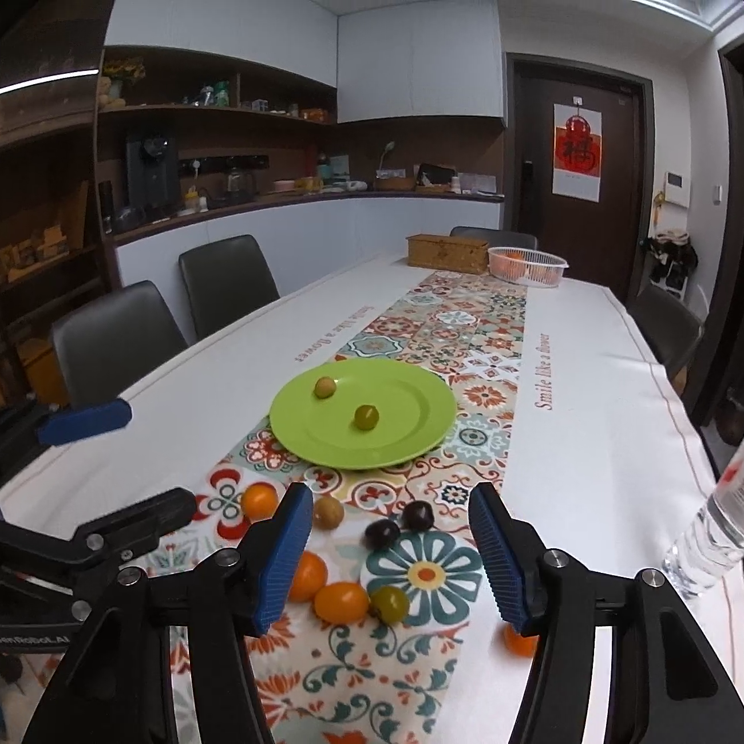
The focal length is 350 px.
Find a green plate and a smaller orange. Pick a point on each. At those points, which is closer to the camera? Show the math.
Green plate: at (415, 404), depth ≈ 44.0 cm
Smaller orange: at (260, 499), depth ≈ 28.7 cm
Depths: 28.7 < 44.0
Closer to the camera: smaller orange
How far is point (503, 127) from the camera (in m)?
1.631
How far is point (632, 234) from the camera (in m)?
1.784
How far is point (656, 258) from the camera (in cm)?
151.6
